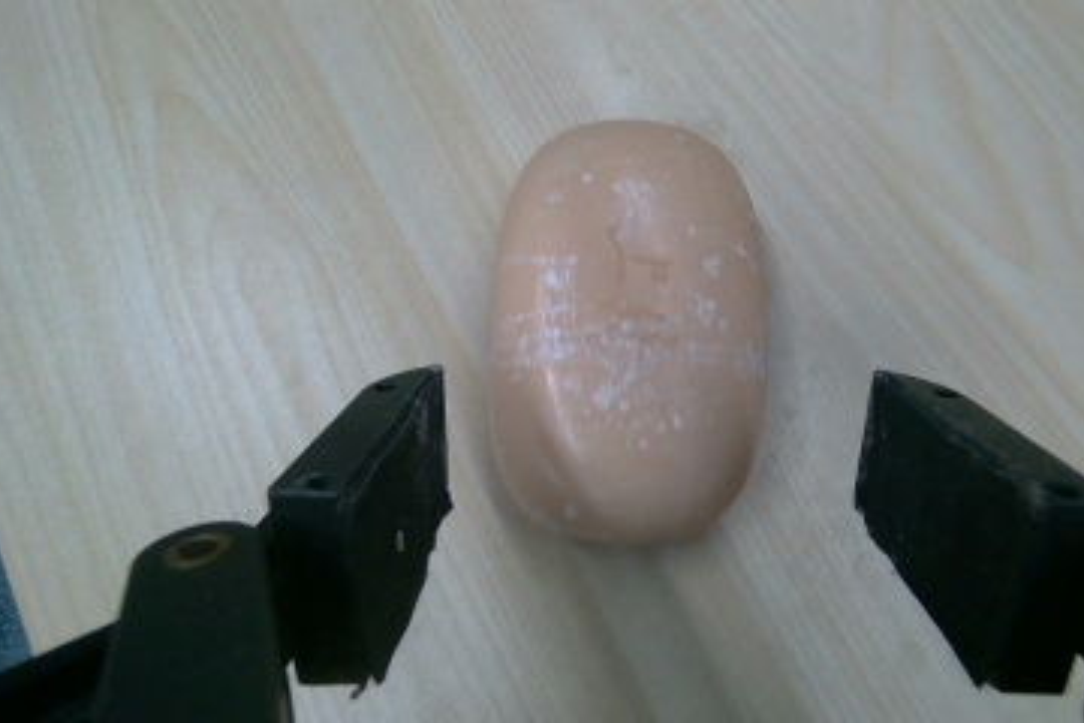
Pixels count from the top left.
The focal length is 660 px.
Input: Is the pale oval soap bar more than 4 centimeters wide, edge to edge? Yes or no?
Output: Yes.
Input: What's the overall length of the pale oval soap bar?
Output: 8.9 centimeters.
